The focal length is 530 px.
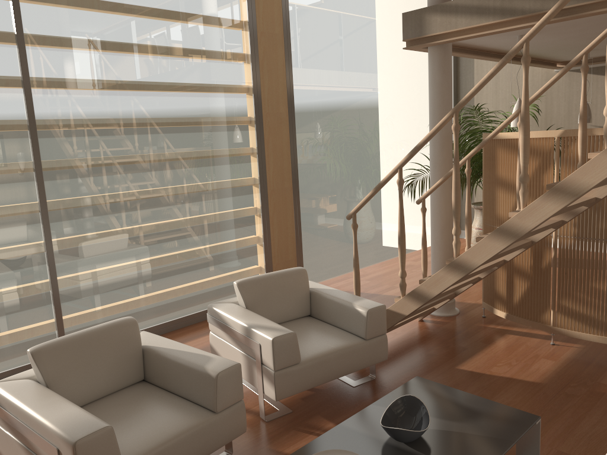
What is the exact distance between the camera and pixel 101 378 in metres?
2.75

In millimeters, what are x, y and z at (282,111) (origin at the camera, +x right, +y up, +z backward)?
(-223, 1234, -5568)

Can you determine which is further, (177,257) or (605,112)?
(177,257)

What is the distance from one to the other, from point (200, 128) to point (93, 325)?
1970 mm

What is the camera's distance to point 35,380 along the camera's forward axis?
2638 millimetres

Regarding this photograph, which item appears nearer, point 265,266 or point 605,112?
point 605,112

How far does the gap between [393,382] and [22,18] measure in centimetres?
368

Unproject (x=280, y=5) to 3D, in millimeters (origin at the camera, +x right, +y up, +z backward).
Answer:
(-242, 2293, -5429)

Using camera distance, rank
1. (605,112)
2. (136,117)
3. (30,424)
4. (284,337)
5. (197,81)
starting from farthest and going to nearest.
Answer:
(197,81)
(136,117)
(284,337)
(605,112)
(30,424)

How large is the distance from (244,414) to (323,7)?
4.70m

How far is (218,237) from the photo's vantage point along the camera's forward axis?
5121 mm

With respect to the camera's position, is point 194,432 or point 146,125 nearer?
point 194,432

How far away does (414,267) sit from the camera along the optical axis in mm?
6646

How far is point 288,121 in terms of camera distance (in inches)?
222

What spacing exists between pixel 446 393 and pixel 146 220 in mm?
2928

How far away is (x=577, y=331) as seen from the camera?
393 centimetres

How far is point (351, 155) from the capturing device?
21.1 feet

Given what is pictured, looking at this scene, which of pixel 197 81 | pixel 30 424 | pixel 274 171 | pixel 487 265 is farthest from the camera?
pixel 274 171

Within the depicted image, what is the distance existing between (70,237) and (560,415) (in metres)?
3.64

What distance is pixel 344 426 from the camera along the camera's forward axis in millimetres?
2534

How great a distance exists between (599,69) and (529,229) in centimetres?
482

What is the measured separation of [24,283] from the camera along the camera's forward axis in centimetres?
394

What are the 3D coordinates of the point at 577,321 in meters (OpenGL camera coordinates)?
(2.04, -0.71, -3.92)
